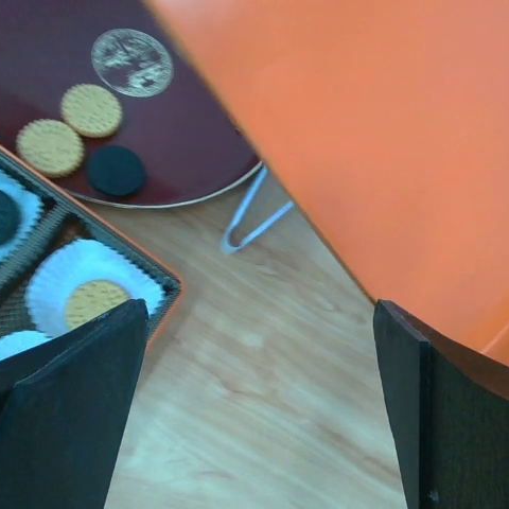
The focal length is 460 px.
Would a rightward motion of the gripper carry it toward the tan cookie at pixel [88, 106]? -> no
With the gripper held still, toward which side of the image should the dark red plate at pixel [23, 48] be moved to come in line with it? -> right
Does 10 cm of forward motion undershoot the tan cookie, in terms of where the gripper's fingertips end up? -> yes
